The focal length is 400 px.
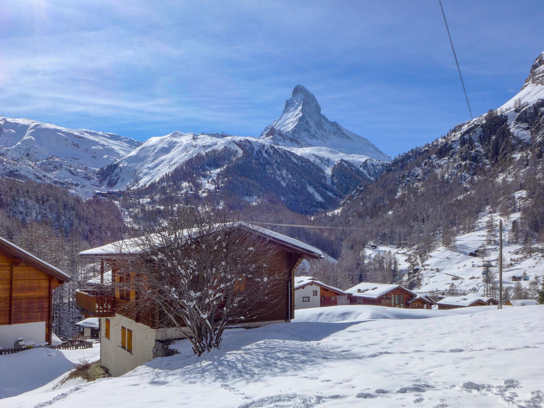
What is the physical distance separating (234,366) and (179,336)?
17.2 feet

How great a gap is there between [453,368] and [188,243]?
8032 millimetres

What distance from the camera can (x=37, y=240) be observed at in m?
51.2

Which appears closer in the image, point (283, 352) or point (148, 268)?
point (283, 352)

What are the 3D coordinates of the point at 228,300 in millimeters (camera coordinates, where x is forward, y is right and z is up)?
(12359, -1332, -2968)

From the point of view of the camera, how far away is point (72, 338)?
4191 cm

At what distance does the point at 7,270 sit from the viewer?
16.9 metres

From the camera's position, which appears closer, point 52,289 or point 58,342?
point 52,289

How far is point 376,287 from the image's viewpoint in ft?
213

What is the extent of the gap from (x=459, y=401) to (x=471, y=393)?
0.59 m

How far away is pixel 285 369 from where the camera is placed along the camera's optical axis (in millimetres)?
8953

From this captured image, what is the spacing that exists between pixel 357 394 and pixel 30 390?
13.7 m

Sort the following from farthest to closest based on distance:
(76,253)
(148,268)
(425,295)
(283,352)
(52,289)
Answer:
1. (425,295)
2. (76,253)
3. (52,289)
4. (148,268)
5. (283,352)

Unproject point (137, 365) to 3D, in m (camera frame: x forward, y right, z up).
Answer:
(15.70, -5.22, -6.29)

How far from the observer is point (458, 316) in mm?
15047

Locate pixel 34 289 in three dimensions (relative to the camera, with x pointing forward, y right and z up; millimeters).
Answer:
(17359, -10220, -3700)

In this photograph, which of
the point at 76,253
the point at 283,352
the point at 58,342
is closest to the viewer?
the point at 283,352

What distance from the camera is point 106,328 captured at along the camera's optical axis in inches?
800

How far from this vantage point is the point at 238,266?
40.9 ft

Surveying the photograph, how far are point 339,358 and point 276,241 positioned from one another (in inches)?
265

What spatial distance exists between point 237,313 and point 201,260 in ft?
12.5

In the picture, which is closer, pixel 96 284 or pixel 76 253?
pixel 96 284

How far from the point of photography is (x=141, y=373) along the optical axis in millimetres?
11336
